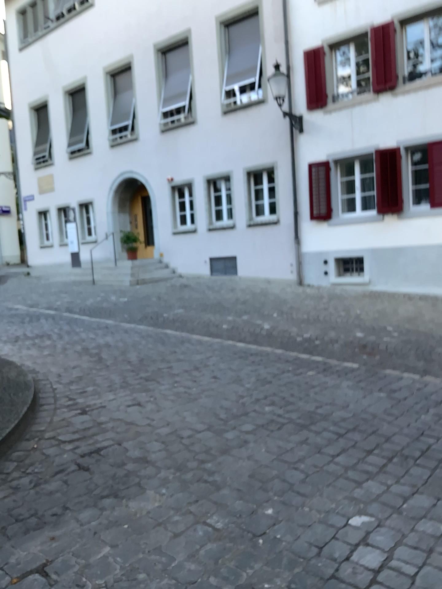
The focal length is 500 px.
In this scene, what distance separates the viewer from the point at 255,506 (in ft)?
7.97

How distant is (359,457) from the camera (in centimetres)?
300

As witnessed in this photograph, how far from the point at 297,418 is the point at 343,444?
52 centimetres

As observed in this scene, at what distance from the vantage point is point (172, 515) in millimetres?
2328

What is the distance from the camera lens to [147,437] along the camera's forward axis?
10.7ft

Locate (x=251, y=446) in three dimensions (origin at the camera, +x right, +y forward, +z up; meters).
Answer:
(0.20, 3.14, -1.00)

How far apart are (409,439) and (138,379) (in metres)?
2.44

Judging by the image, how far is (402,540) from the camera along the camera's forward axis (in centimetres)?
218

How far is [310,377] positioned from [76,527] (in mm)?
3081

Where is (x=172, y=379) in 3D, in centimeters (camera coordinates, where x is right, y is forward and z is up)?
(-45, 468, -86)

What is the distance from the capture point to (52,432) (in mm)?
3273

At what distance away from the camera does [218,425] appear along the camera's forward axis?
3.50 meters

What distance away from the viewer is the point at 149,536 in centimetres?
217

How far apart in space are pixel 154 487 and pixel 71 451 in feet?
2.31

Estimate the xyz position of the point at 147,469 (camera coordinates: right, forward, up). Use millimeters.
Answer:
(-408, 2787, -1019)

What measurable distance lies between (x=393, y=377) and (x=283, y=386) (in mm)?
1137

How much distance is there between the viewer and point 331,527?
7.43 feet
